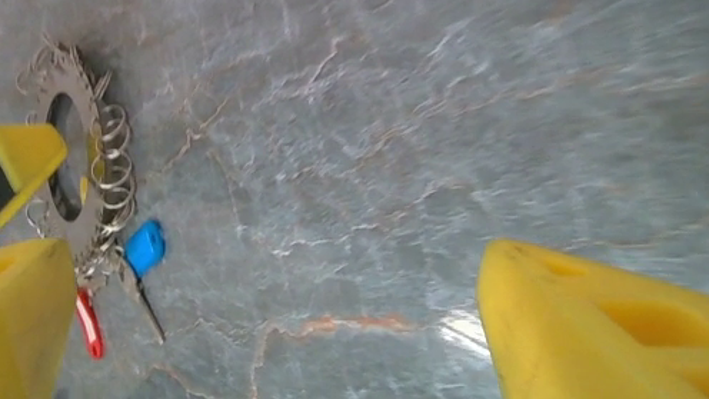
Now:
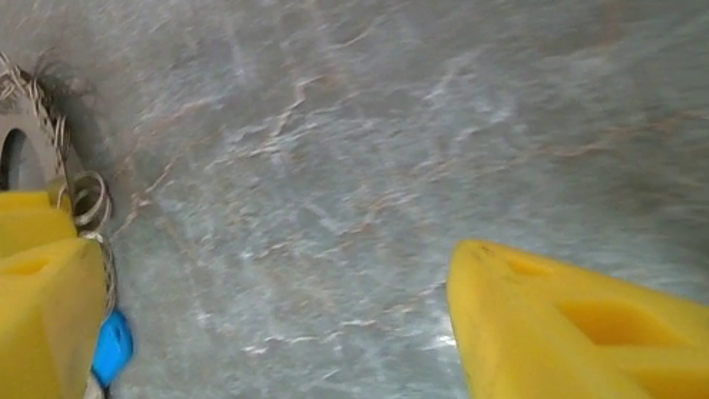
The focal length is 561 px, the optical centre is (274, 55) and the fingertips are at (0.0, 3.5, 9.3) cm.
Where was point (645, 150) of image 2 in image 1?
[577, 93]
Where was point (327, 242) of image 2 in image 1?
[346, 165]
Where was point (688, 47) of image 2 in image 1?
[609, 22]
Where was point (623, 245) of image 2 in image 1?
[557, 162]
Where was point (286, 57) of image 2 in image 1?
[325, 20]
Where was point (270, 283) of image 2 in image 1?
[298, 199]
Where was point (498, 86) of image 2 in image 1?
[481, 46]
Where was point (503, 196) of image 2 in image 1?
[479, 127]
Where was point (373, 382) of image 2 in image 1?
[373, 271]
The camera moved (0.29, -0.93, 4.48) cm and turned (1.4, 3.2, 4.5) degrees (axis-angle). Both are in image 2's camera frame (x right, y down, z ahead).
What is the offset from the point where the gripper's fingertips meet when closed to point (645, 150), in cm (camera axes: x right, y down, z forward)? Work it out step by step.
Match in image 1: (577, 93)
Lens distortion: small
With the camera's turn undone = (577, 93) rotated by (-1.4, -3.2, -4.5) degrees = (541, 83)
Parallax in x = 541 - 645 = -104 px
Pixels from centre = 541 - 274 = 267 px
Depth = (focal length × move right - pixels from centre × move ahead) / parallax = (561 × 0.29 - 267 × 4.48) / (-104) = (162.69 - 1196.16) / (-104) = -1033.47 / (-104) = 9.9 cm
Right of the camera = (x - centre x) × depth / focal length = (645 - 274) × 9.9 / 561 = 6.5 cm
Down from the camera = (y - centre y) × depth / focal length = (150 - 55) × 9.9 / 561 = 1.7 cm
From the fingertips = (right, down, depth) - fingertips = (6.5, 1.7, 9.9) - (0.0, 3.5, 9.3) = (6.5, -1.8, 0.6) cm
Is that point where the fingertips would close? no
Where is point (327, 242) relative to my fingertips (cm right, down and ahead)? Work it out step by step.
Match in image 1: (346, 165)
Lens distortion: small
With the camera's turn undone = (346, 165) rotated by (-1.4, -3.2, -4.5) degrees = (324, 174)
Parallax in y = 174 - 242 = -68 px
Pixels from centre = 174 - 55 = 119 px
Depth = (focal length × move down - pixels from centre × move ahead) / parallax = (561 × (-0.93) - 119 × 4.48) / (-68) = (-521.73 - 533.12) / (-68) = -1054.85 / (-68) = 15.5 cm
Right of the camera = (x - centre x) × depth / focal length = (327 - 274) × 15.5 / 561 = 1.5 cm
Down from the camera = (y - centre y) × depth / focal length = (242 - 55) × 15.5 / 561 = 5.2 cm
From the fingertips = (right, down, depth) - fingertips = (1.5, 5.2, 15.5) - (0.0, 3.5, 9.3) = (1.5, 1.7, 6.2) cm
Is that point where the fingertips would close? no
